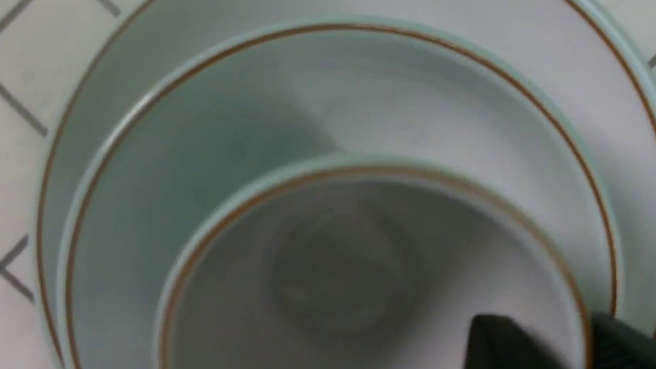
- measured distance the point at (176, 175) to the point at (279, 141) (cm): 3.2
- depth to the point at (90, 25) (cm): 19.3
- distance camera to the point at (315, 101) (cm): 19.1
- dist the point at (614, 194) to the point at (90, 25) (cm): 16.9
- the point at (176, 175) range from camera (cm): 18.6
